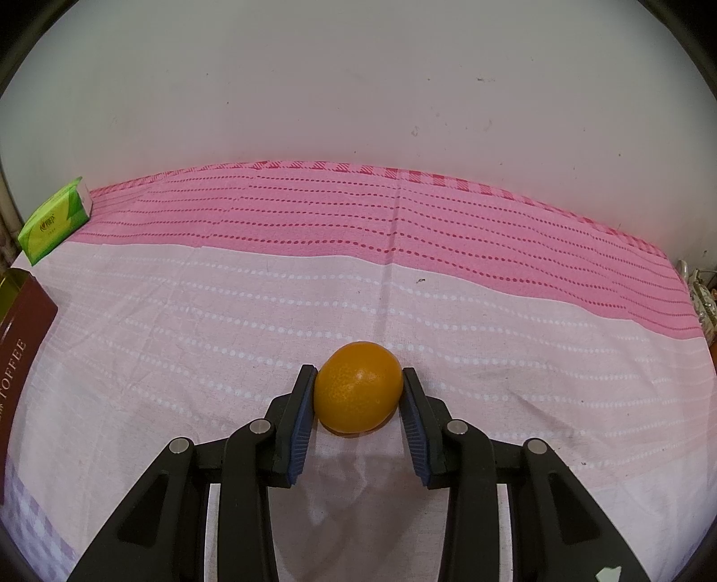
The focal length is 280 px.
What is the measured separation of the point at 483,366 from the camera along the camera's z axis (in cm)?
13.2

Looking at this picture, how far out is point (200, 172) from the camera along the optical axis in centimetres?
27.4

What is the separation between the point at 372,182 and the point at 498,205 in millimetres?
126

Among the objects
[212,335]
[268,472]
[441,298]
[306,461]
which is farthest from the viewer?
[441,298]

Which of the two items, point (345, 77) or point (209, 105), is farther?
point (209, 105)

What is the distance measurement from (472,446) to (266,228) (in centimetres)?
19.5

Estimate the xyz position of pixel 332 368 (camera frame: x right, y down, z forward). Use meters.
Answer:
(-0.009, 0.025, 0.103)

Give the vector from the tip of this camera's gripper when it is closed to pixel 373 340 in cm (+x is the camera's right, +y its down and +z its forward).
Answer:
(0.8, -1.8, 1.2)

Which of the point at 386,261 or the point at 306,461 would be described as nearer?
the point at 306,461

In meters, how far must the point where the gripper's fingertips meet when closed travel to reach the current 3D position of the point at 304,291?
0.063

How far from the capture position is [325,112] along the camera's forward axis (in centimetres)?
23.5

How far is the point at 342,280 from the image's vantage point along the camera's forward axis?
168mm

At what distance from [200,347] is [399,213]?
0.175 meters

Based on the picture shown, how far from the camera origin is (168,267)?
0.175 metres

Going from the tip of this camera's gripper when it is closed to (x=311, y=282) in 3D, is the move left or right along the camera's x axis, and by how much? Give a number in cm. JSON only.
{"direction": "left", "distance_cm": 2.8}

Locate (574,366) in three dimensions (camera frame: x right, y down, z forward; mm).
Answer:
(135, 39, 129)

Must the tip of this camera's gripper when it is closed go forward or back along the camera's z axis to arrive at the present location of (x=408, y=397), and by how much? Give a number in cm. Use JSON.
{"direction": "back", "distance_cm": 3.4}

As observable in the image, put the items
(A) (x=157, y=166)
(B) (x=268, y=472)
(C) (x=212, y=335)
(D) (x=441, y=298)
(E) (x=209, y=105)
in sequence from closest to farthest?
(B) (x=268, y=472)
(C) (x=212, y=335)
(D) (x=441, y=298)
(E) (x=209, y=105)
(A) (x=157, y=166)

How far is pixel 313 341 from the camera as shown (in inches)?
5.51

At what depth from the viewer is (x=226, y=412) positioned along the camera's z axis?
0.371 feet

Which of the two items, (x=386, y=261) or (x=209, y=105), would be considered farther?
(x=209, y=105)

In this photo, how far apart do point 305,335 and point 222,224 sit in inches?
5.27

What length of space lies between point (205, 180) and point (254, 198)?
9.5 cm

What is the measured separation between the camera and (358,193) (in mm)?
234

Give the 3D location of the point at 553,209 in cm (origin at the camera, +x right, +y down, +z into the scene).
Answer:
(22.4, -10.7, 24.3)

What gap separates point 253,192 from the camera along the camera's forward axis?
0.237 meters

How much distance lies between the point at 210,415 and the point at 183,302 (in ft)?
0.262
